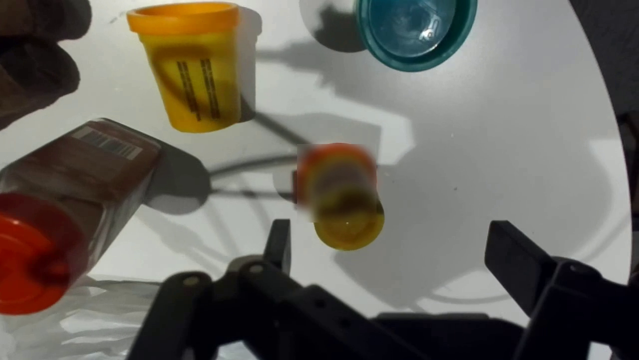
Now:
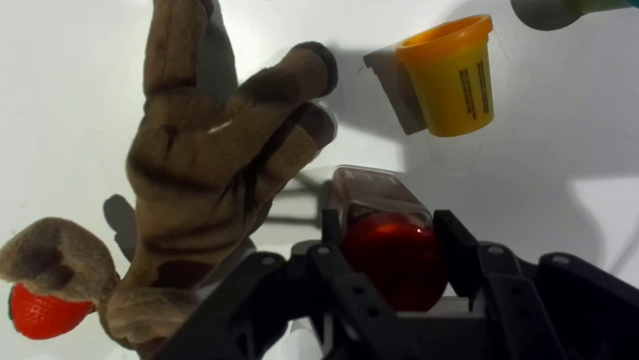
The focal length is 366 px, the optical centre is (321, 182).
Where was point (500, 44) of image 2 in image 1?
[279, 48]
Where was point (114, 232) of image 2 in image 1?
out of view
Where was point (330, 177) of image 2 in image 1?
[67, 131]
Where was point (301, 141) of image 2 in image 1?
[0, 80]
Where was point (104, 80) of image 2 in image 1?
out of view
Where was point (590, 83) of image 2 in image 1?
[364, 121]
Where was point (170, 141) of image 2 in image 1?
out of view
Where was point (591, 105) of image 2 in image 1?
[361, 143]
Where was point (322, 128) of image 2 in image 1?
[44, 74]
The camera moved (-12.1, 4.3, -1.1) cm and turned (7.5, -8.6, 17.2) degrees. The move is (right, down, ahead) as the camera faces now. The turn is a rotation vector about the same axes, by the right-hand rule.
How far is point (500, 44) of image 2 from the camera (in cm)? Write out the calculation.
In image 1: (279, 48)
Lens distortion: small
With the camera's turn undone = (279, 48) rotated by (-7.5, 8.6, -17.2) degrees = (305, 110)
Shift in x = 305 − 500 = -195 px
Pixels from centre = 305 − 321 = -16 px
Depth = (focal length × move right − pixels from centre × move ahead) ÷ shift = (366 × (-12.1) − (-16) × (-1.1)) ÷ (-195) = (-4428.6 − 17.6) ÷ (-195) = -4446.2 ÷ (-195) = 22.8 cm
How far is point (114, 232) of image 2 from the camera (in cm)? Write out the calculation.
In image 1: out of view, so can't triangulate
Depth ≈ 25.2 cm
